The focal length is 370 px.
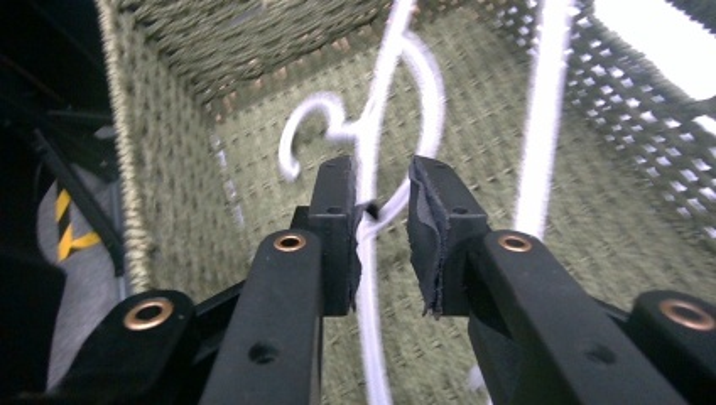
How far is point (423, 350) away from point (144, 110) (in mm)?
211

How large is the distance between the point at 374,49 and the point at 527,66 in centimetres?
12.3

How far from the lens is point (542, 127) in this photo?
0.521 ft

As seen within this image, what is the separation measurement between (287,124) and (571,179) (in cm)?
21.0

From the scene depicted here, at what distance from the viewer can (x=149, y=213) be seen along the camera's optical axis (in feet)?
0.554

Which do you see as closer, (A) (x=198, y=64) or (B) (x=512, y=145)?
(B) (x=512, y=145)

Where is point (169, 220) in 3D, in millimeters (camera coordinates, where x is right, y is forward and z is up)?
(-95, 183, -9)

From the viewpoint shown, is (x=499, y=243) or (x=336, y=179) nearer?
(x=499, y=243)

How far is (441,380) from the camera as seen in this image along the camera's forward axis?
204mm

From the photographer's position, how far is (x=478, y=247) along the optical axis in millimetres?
79

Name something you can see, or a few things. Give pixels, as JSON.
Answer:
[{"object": "white hanger", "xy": [372, 144]}]

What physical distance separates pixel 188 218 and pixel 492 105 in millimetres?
219

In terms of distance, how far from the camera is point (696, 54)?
0.530ft

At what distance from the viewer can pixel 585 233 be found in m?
0.222

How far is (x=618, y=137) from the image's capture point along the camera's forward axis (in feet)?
0.734

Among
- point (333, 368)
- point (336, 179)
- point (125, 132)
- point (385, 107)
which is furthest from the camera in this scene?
point (385, 107)

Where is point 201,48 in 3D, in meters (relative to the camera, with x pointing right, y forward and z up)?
(-0.122, 0.283, 0.120)

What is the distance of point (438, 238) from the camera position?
0.292 feet
